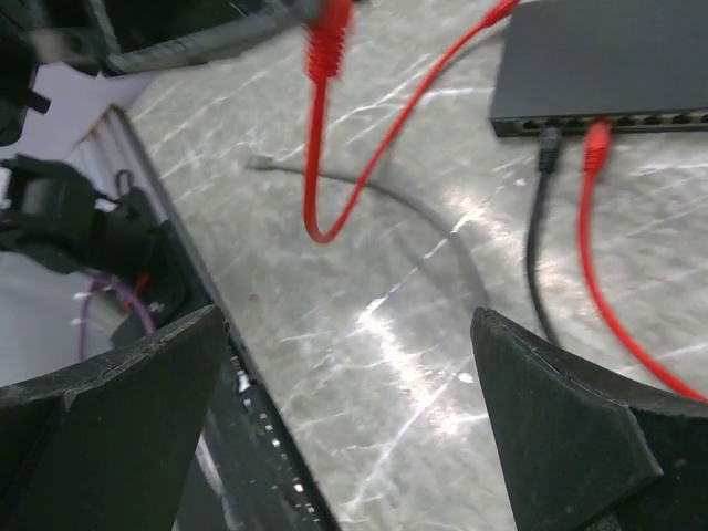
I want to know how far the spot at (476, 383) is from the camera. A rough figure will do. Its depth is about 0.28 m.
I want to know how far the spot at (328, 399) is from the camera. A rough figure will do. Its depth is about 0.33 m.
I want to know how far the spot at (691, 347) is from the camera. A rough figure will do. Its depth is about 0.24 m.
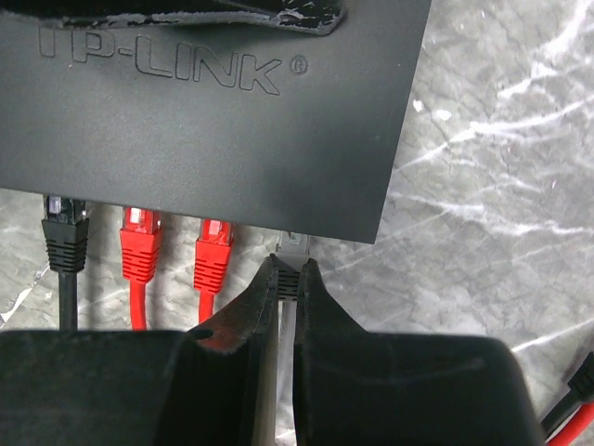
I want to know how far the spot at (368, 217) is from the camera. A rough figure will do. Its depth is about 0.13 m.
I want to know how far the spot at (45, 260) is from the camera. A rough figure will do. Its depth is about 0.16 m.
I want to know how far the spot at (304, 304) is from the camera. A rough figure will do. Its depth is about 0.09 m.
